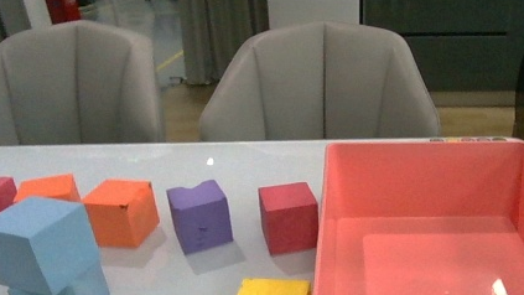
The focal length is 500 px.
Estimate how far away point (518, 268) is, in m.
0.553
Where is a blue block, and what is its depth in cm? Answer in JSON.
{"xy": [40, 247], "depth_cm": 40.5}
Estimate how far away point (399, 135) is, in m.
1.040
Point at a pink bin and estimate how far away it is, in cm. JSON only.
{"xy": [466, 280], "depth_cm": 53.5}
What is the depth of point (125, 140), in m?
1.043
